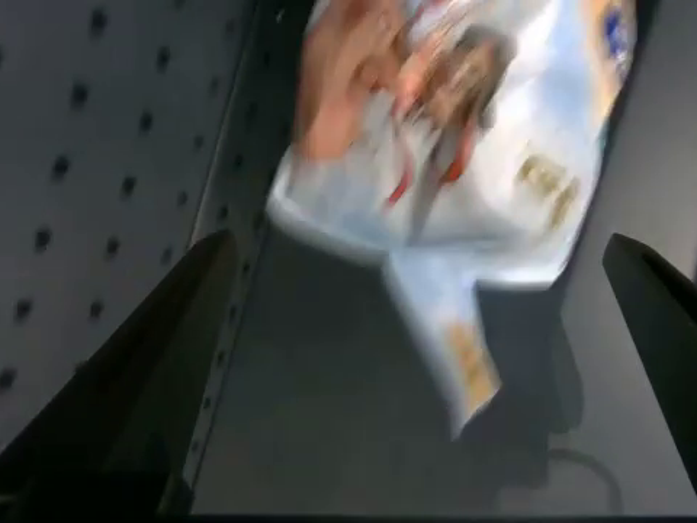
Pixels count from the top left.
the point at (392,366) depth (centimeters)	23.1
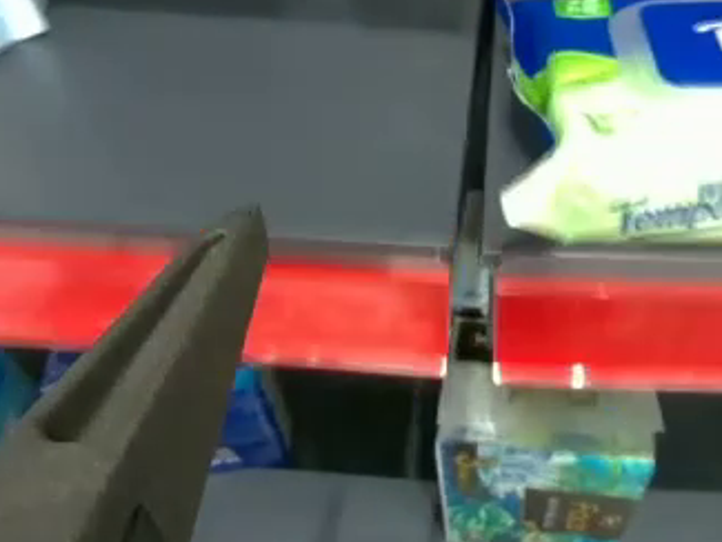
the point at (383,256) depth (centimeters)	25.9
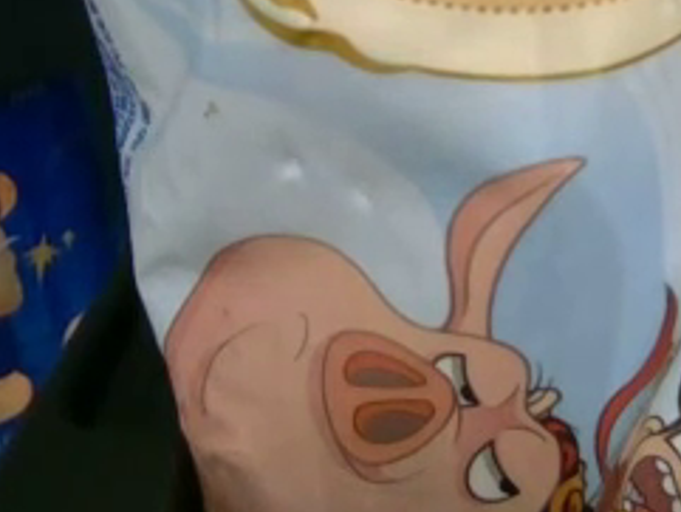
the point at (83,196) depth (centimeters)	32.0
